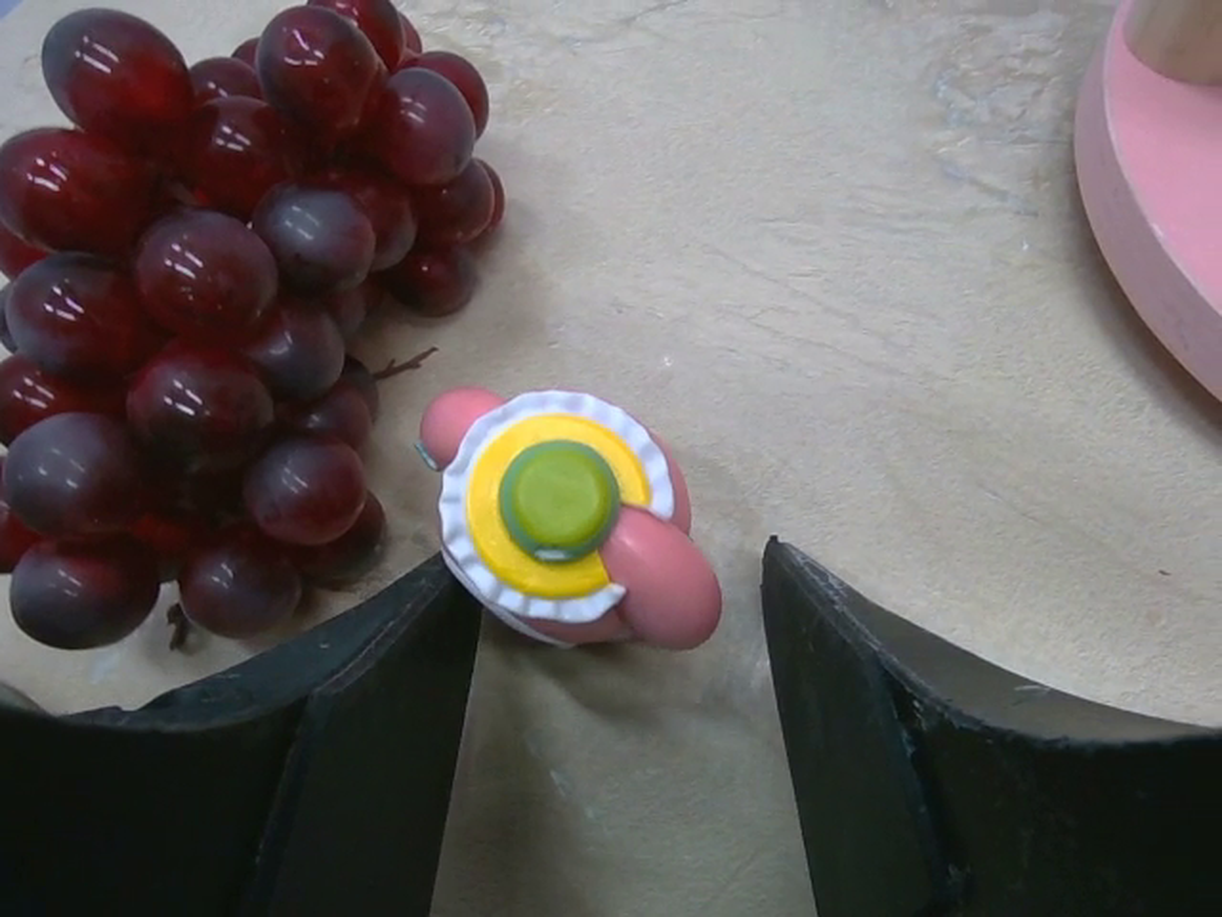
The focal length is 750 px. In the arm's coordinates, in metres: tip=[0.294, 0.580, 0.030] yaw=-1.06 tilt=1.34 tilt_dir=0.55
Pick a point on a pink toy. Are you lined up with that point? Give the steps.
Pink toy: pixel (566, 505)
Going straight down, the gripper lands at: (619, 560)
Gap right in the image ≈ 0.000 m
Gap up in the image ≈ -0.010 m (measured parallel to the ground, though from here the point appears above the landing spot)
Image right, in the arm's axes = (cos(yaw), sin(yaw)) = (cos(-1.06), sin(-1.06)) = (0.489, -0.872)
Image up, in the arm's axes = (-sin(yaw), cos(yaw)) = (0.872, 0.489)
Move = gap right · image right + gap up · image up = 0.000 · (0.489, -0.872) + (-0.010) · (0.872, 0.489) = (-0.009, -0.005) m
Target = tip + move = (0.294, 0.580) + (-0.009, -0.005) = (0.285, 0.575) m
Length of the move = √((-0.009)² + (-0.005)²) = 0.010 m
Lined up (within 0.02 m)? 0.010 < 0.02, so yes
